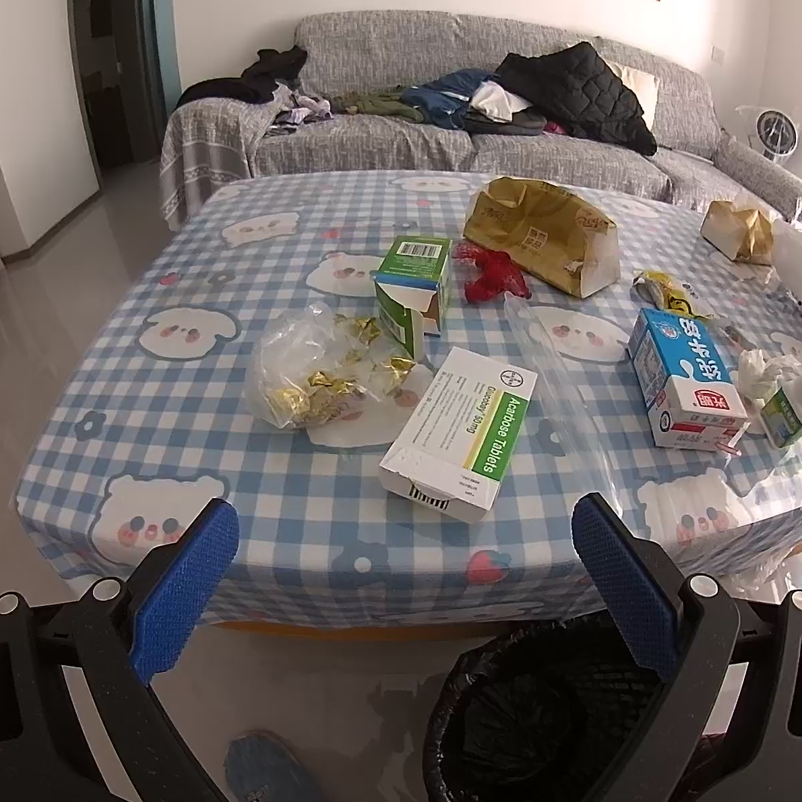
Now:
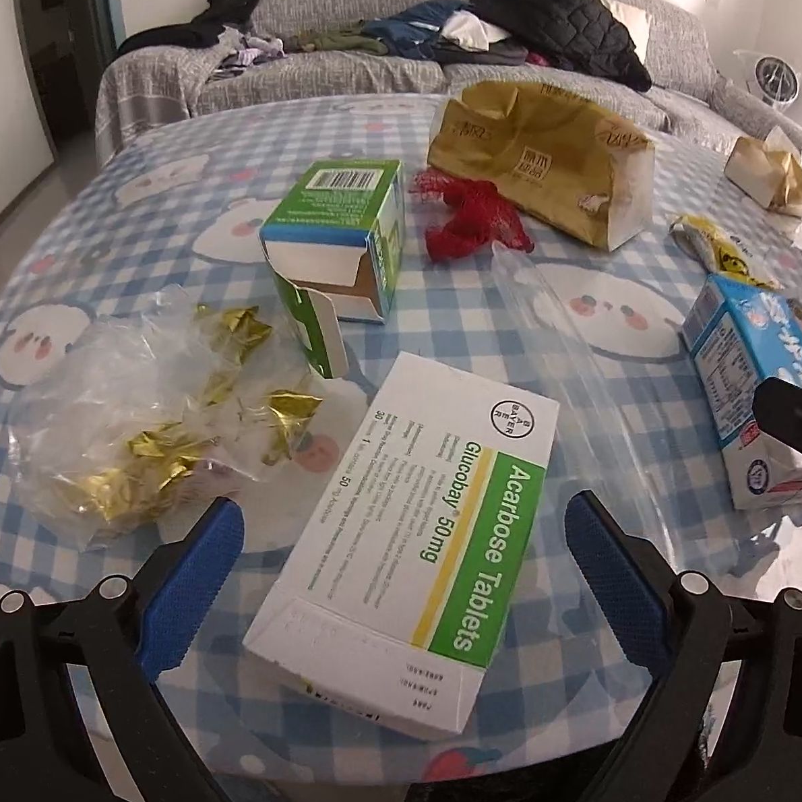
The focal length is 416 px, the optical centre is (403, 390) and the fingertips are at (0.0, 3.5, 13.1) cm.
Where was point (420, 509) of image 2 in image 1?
[466, 411]
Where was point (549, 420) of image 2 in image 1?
[531, 380]
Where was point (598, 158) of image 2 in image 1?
[576, 235]
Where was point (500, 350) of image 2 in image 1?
[507, 353]
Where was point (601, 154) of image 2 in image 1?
[578, 232]
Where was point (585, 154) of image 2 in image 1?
[568, 232]
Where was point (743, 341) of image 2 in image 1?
[656, 345]
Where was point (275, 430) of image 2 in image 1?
[391, 377]
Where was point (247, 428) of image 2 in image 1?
[377, 374]
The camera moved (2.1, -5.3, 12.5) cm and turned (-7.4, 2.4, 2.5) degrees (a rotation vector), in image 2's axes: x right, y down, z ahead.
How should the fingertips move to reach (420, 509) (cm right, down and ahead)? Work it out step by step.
Match in image 1: (466, 411)
Lens distortion: small
With the camera's turn undone = (466, 411) rotated by (7.4, -2.4, -2.5) degrees = (448, 355)
Parallax in y = 355 − 509 = -154 px
Pixels from centre = 355 − 390 = -35 px
Depth = (focal length × move down − pixels from centre × move ahead) ÷ parallax = (416 × (-5.3) − (-35) × 12.5) ÷ (-154) = (-2204.8 − (-437.5)) ÷ (-154) = -1767.3 ÷ (-154) = 11.5 cm
Right of the camera = (x − centre x) × depth ÷ focal length = (420 − 403) × 11.5 ÷ 416 = 0.5 cm
Down from the camera = (y − centre y) × depth ÷ focal length = (509 − 390) × 11.5 ÷ 416 = 3.3 cm
From the fingertips = (right, down, depth) − fingertips = (0.5, 3.3, 11.5) − (0.0, 3.5, 13.1) = (0.5, -0.2, -1.6) cm
Between the fingers? yes
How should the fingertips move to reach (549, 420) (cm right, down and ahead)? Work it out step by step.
Match in image 1: (531, 380)
Lens distortion: small
With the camera's turn undone = (531, 380) rotated by (7.4, -2.4, -2.5) degrees = (512, 321)
Parallax in y = 321 − 420 = -99 px
Pixels from centre = 321 − 390 = -69 px
Depth = (focal length × move down − pixels from centre × move ahead) ÷ parallax = (416 × (-5.3) − (-69) × 12.5) ÷ (-99) = (-2204.8 − (-862.5)) ÷ (-99) = -1342.3 ÷ (-99) = 13.6 cm
Right of the camera ≈ 5.0 cm
Down from the camera ≈ 1.0 cm
From the fingertips = (right, down, depth) − fingertips = (5.0, 1.0, 13.6) − (0.0, 3.5, 13.1) = (5.0, -2.5, 0.5) cm
Between the fingers? no
